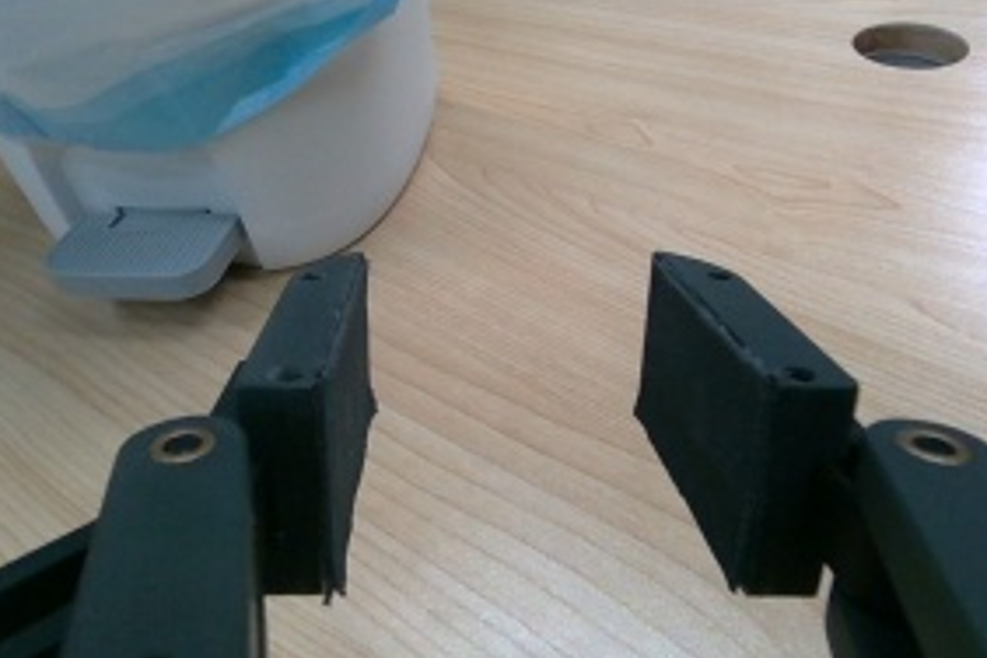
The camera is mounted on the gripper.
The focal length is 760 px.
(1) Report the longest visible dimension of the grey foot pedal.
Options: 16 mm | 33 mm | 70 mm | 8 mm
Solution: 70 mm
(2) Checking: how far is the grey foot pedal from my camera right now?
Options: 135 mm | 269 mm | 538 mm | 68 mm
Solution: 269 mm
